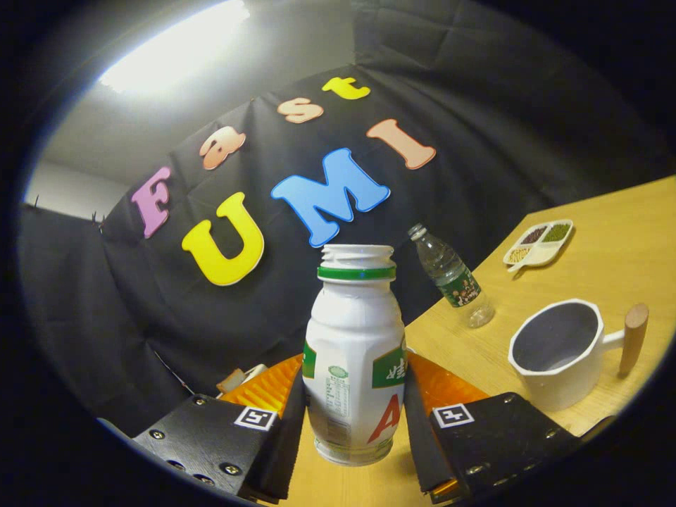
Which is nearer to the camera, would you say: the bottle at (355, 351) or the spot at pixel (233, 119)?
That's the bottle at (355, 351).
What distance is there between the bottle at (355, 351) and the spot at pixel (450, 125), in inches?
Roughly 41.8 inches.
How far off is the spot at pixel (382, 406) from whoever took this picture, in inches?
It's roughly 3.6 inches from the lens.
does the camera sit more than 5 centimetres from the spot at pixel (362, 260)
Yes.
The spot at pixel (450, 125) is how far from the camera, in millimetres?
About 759 millimetres from the camera.
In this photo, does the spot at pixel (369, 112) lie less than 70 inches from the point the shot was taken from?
Yes.
